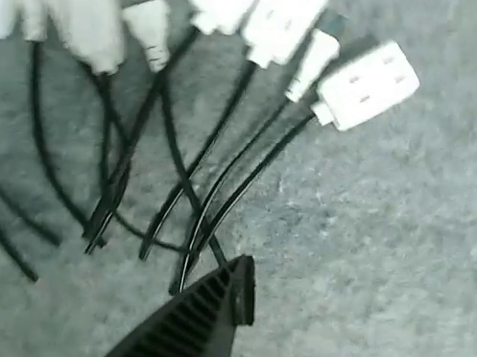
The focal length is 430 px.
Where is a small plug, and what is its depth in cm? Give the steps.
Location: (314, 58)
Opposite edges: (300, 97), (329, 35)
Size in the image = sqrt((329 - 300)^2 + (97 - 35)^2) = 68 px
Real size ≈ 3.6 cm
Depth = focal length * real size / size in the image = 430 * 3.6 / 68 = 22.8 cm
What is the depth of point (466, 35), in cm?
25.1
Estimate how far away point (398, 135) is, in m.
0.25
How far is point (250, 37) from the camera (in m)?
0.24
